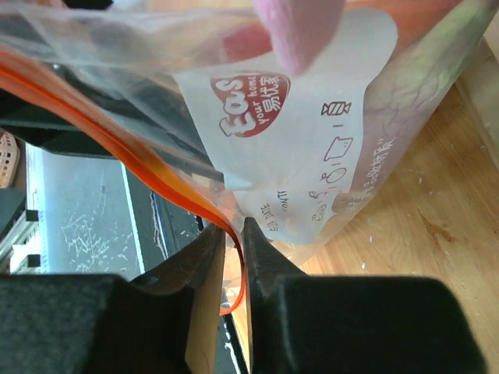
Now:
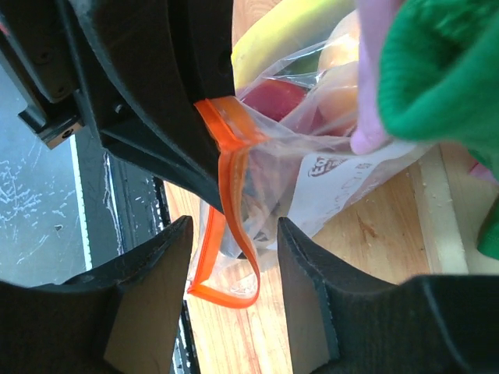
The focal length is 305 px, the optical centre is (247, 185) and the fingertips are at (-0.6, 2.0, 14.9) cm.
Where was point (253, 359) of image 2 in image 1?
out of view
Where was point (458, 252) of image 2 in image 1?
out of view
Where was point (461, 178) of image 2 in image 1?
out of view
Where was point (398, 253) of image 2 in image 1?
[492, 260]
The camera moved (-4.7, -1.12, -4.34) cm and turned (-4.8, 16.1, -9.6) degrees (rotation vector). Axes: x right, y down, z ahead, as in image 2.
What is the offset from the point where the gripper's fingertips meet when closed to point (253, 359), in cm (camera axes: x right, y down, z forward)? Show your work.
In image 1: out of view, so can't triangulate
Estimated depth ≈ 29.7 cm
Right of the camera ≈ 0.6 cm
Down from the camera ≈ 17.2 cm
From the fingertips = (right, down, depth) - fingertips = (0.6, 17.2, 29.7) - (-0.6, 2.0, 14.9) = (1.2, 15.2, 14.8) cm
Between the fingers? no
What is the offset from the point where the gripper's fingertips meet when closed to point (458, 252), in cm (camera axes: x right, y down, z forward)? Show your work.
In image 1: out of view, so can't triangulate
Estimated depth ≈ 20.1 cm
Right of the camera ≈ 14.2 cm
Down from the camera ≈ 4.5 cm
From the fingertips = (right, down, depth) - fingertips = (14.2, 4.5, 20.1) - (-0.6, 2.0, 14.9) = (14.8, 2.5, 5.2) cm
Between the fingers? no
